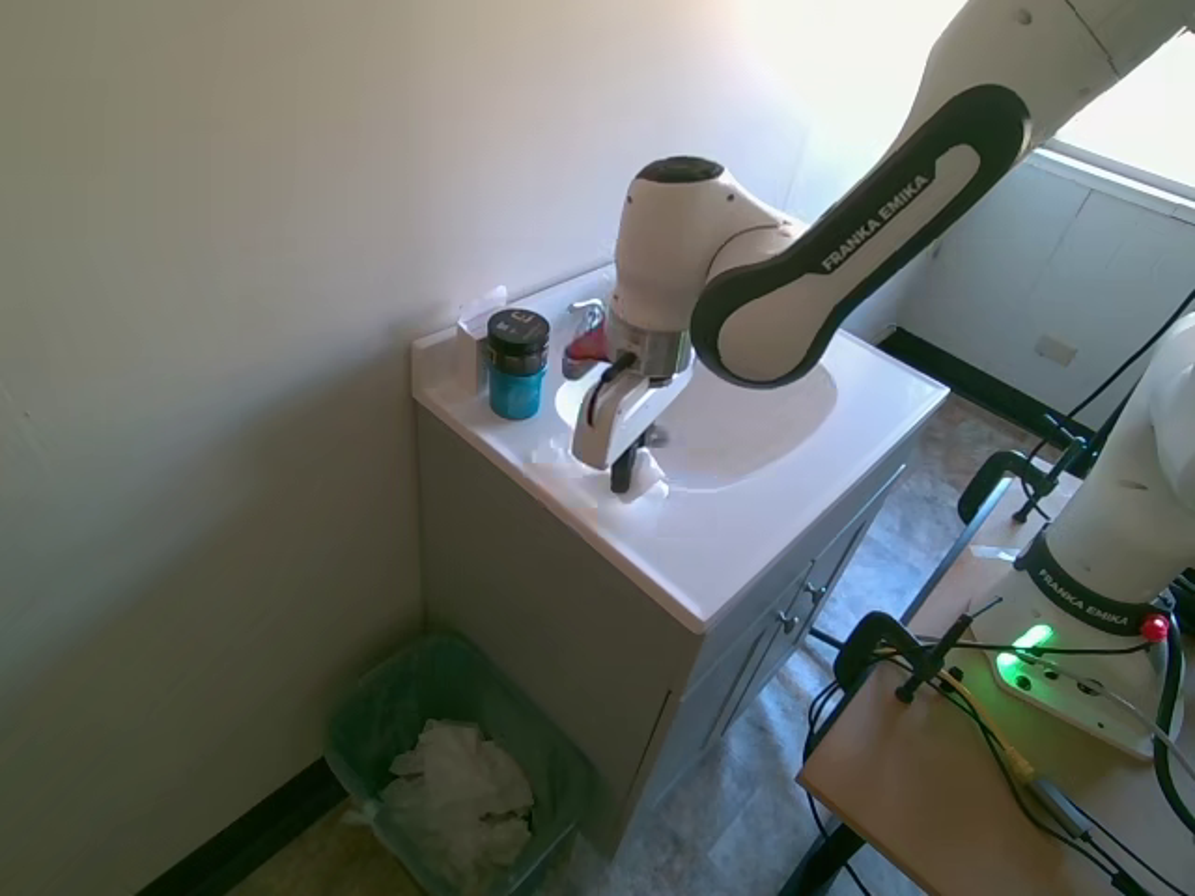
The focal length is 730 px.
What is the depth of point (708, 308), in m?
0.54
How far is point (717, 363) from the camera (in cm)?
55.1
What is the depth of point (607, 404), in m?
0.64
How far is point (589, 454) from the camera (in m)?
0.66
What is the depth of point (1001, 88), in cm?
45.0
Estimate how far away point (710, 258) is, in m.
0.61
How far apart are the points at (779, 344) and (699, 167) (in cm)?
16.8
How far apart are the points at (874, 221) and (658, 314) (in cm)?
19.8
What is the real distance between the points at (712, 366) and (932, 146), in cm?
20.4
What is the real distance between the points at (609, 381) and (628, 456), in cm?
13.6
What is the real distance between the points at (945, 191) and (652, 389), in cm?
31.1
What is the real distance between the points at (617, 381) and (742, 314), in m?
0.16
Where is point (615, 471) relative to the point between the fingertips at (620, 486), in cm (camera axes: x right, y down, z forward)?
-0.7, -1.7, -2.8
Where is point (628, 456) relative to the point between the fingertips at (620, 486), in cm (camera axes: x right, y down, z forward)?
0.6, -3.3, -5.6
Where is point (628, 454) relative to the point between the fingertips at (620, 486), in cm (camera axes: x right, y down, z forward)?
0.6, -3.5, -5.8
